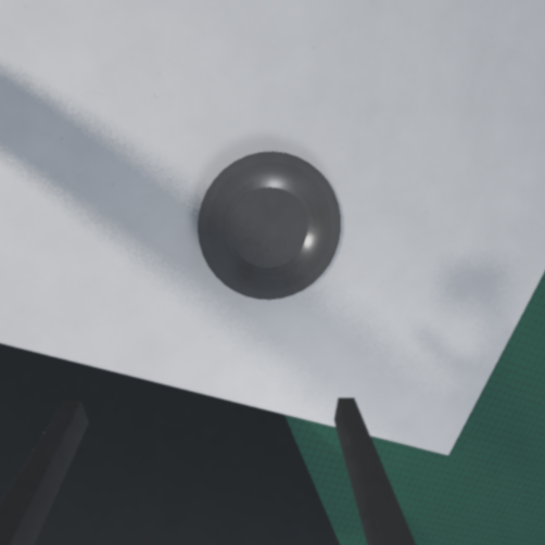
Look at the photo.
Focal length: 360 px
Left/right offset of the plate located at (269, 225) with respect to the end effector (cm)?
Right by 3.9 cm
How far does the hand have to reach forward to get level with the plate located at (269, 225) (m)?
0.292 m
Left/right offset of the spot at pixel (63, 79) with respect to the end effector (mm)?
Left by 155 mm
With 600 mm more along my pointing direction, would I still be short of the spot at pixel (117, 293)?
No
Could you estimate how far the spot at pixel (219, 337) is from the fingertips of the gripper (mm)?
303 mm
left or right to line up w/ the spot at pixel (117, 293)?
Left
